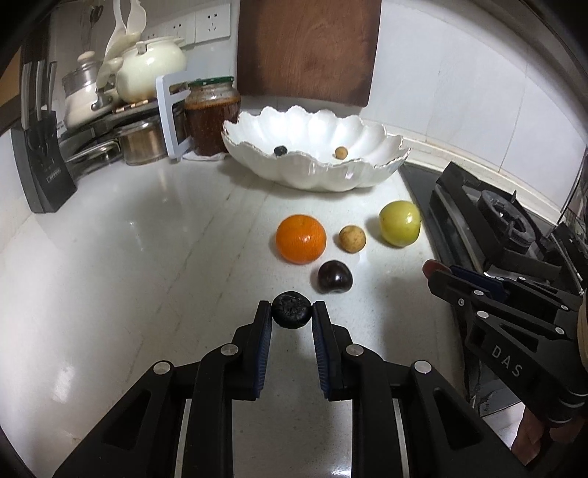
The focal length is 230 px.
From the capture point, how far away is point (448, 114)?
0.342 metres

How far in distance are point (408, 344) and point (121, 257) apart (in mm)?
296

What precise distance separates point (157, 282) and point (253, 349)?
15.2cm

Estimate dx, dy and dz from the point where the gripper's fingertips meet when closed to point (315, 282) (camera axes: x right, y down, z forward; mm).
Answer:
(21, -7, 63)

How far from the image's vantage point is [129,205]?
269 millimetres

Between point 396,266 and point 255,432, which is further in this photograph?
point 396,266

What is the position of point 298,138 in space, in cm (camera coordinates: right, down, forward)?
(1.4, -21.5, 40.2)

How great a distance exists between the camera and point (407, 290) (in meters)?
0.189

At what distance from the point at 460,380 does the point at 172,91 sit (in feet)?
1.747

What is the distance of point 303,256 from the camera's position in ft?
0.632

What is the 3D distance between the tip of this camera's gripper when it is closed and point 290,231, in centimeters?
7.8

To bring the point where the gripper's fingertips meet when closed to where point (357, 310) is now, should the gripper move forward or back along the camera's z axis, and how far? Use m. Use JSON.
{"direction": "forward", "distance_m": 0.044}

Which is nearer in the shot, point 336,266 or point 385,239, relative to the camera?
point 336,266

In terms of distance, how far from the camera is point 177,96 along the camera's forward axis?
0.963 feet

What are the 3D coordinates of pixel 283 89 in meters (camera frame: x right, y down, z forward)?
(-0.016, -0.318, 0.367)

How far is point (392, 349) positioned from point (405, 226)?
0.116m

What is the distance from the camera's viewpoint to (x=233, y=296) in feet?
0.590

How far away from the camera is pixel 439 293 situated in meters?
0.134

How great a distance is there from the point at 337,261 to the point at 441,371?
0.429 feet

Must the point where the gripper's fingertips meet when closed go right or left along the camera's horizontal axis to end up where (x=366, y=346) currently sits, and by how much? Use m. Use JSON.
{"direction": "right", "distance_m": 0.057}

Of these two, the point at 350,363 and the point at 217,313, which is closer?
the point at 350,363

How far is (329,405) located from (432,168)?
49.8 cm

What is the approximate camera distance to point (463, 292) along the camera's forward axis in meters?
0.113

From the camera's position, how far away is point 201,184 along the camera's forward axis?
30.4 cm

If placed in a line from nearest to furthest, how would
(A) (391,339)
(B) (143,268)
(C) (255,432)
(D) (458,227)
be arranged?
(C) (255,432) < (A) (391,339) < (B) (143,268) < (D) (458,227)

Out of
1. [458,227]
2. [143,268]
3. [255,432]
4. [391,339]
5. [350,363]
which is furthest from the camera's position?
[458,227]

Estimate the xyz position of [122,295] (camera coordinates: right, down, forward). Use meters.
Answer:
(-0.161, 0.044, 0.169)
